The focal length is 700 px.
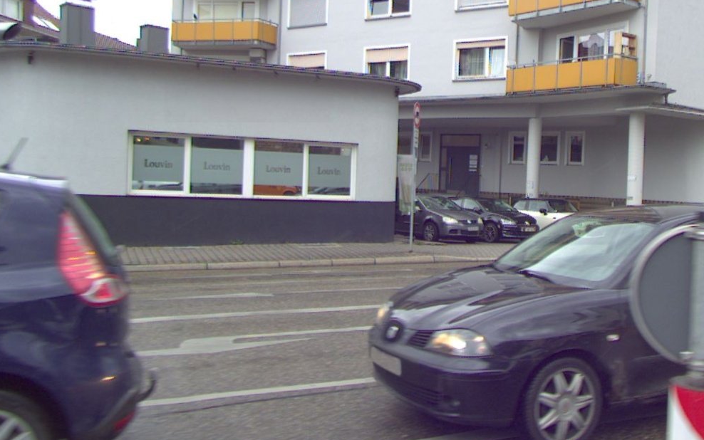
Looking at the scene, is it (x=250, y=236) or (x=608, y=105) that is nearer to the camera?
(x=250, y=236)

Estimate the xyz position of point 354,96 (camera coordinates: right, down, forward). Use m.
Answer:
(0.10, -3.07, 18.07)

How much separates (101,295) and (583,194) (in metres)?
27.9

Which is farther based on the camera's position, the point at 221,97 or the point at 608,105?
the point at 608,105

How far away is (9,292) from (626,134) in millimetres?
22371

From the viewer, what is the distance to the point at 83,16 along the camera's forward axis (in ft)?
63.2

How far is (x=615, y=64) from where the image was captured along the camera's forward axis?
21.9 m

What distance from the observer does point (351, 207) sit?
59.9ft

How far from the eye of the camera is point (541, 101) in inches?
1024

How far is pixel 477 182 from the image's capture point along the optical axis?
32162 mm

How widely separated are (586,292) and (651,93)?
65.4ft

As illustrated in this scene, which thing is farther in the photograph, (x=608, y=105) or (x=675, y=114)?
(x=675, y=114)

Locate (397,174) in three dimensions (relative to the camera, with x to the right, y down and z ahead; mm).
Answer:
(1287, -1239, 19450)

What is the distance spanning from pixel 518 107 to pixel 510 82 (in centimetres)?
166

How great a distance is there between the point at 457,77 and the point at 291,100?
12.2m

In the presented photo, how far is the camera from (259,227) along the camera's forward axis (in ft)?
57.6

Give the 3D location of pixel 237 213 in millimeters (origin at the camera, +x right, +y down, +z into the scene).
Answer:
(-2716, -175, 17370)

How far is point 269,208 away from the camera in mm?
17616

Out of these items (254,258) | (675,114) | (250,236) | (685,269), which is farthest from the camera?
(675,114)

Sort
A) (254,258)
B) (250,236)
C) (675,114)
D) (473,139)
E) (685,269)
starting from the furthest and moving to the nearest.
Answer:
(473,139), (675,114), (250,236), (254,258), (685,269)

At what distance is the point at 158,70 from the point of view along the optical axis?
16.5 m

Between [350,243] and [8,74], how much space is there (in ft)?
27.4

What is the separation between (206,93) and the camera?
16.9 m
